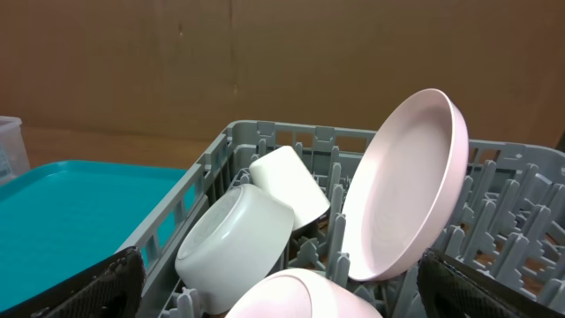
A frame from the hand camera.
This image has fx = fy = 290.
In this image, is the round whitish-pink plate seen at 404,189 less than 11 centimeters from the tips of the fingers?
Nope.
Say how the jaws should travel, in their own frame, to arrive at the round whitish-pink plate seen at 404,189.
12.1 centimeters right, then 7.3 centimeters down, then 17.0 centimeters forward.
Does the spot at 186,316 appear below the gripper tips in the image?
Yep.
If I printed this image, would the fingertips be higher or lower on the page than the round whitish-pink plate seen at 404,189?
Lower.
